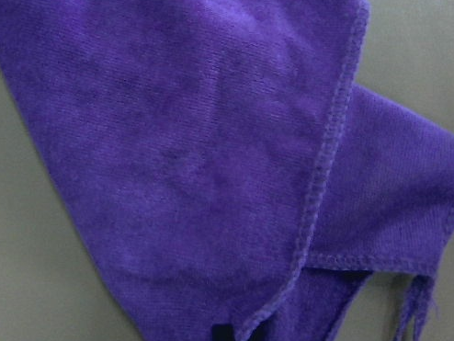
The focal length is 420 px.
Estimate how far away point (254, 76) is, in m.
0.164
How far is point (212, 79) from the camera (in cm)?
16.2
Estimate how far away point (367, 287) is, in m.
0.178
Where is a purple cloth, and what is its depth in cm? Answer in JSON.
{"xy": [237, 184], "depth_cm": 16.0}
